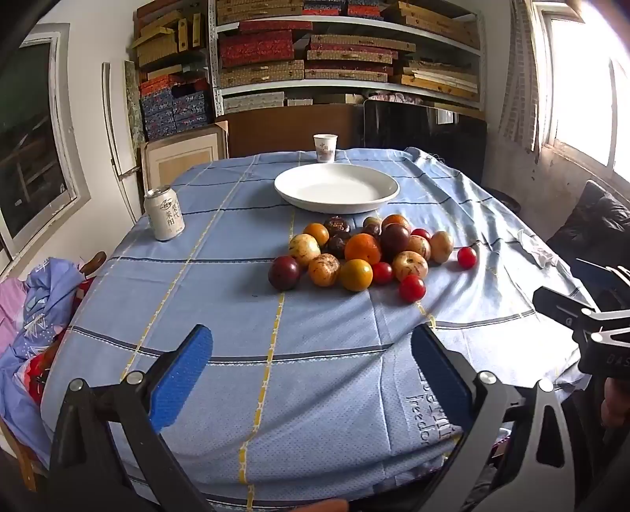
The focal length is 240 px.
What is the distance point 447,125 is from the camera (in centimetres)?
126.4

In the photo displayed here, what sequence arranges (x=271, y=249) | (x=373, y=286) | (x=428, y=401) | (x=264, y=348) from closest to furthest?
(x=428, y=401), (x=264, y=348), (x=373, y=286), (x=271, y=249)

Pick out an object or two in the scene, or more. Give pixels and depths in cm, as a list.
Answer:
- can [164, 212]: 36.1 cm
- blue tablecloth [221, 284]: 30.0 cm
- paper cup [325, 147]: 67.3 cm
- white plate [337, 189]: 52.2 cm

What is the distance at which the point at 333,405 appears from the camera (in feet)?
0.511

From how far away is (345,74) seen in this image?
118.3 cm

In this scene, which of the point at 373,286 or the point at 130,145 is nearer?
the point at 373,286

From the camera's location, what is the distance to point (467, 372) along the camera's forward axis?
65mm

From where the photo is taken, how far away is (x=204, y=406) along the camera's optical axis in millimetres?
161

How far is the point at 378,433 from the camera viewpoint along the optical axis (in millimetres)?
134

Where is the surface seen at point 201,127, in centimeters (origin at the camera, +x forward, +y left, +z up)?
(130.8, 72.7, 87.4)

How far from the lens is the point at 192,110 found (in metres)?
1.277

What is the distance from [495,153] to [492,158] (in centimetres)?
5.5

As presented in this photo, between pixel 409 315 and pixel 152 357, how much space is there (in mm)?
283

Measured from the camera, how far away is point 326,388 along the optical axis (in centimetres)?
17.2

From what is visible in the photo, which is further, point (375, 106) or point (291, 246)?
point (375, 106)

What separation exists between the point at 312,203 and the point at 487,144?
180.2cm

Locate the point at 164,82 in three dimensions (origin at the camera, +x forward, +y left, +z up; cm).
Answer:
(111.2, 102.7, 124.4)

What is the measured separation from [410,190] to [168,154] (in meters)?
1.498
